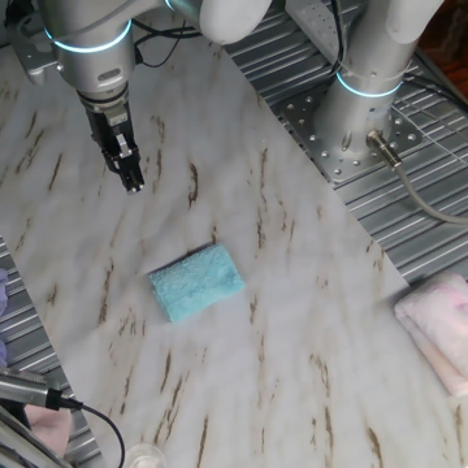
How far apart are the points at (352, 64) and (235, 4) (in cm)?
48.7
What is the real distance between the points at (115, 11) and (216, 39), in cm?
11.5
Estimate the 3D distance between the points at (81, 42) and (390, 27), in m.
0.515
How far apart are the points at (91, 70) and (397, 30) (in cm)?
50.5
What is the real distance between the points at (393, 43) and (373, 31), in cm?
3.7
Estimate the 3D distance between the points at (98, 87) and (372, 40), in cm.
48.8
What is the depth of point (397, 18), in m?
0.912
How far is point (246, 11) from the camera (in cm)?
63.1
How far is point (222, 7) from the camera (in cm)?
60.9
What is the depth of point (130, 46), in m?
0.725
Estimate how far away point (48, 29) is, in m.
0.674
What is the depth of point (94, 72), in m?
0.712
